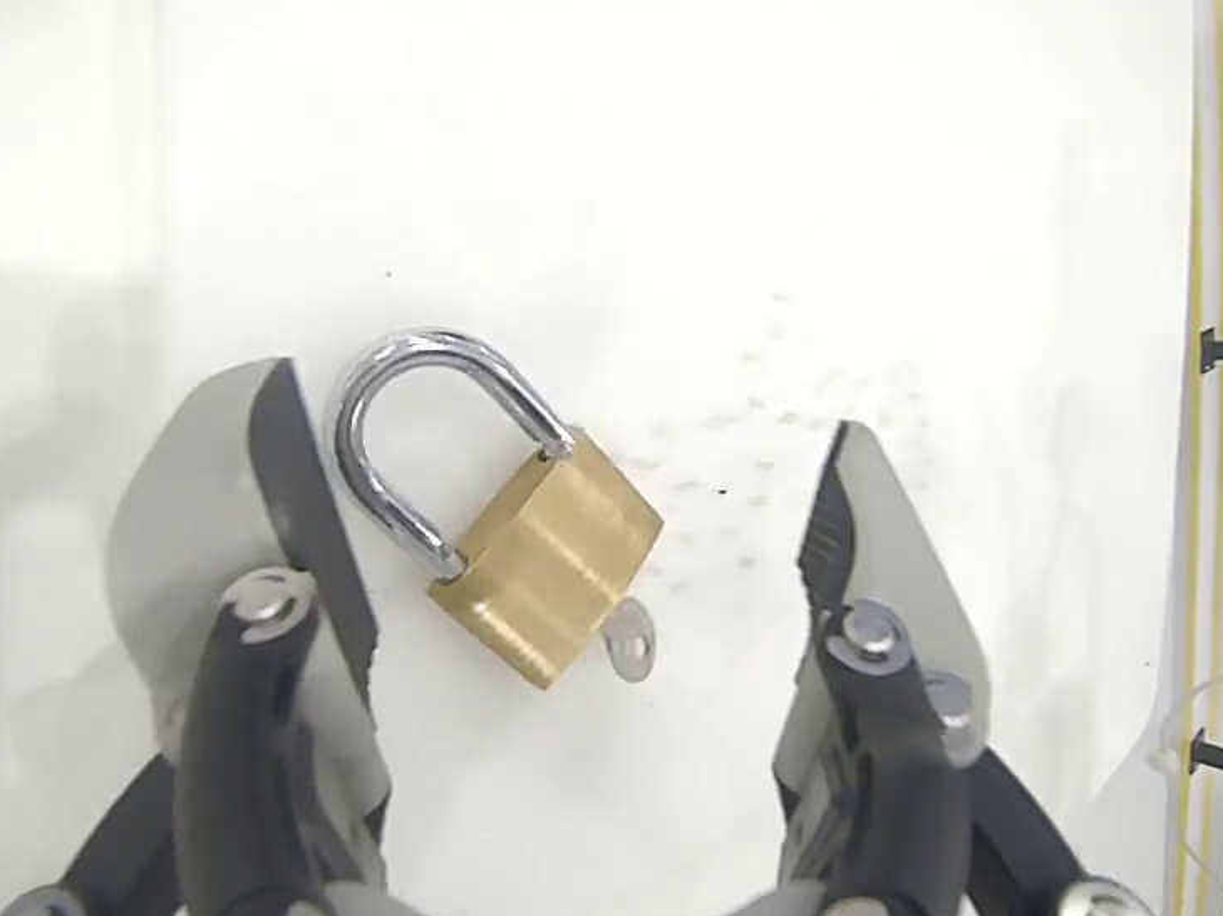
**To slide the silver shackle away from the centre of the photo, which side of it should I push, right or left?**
right

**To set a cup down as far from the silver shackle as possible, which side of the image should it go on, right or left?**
right

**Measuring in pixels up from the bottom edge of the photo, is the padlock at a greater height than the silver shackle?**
no

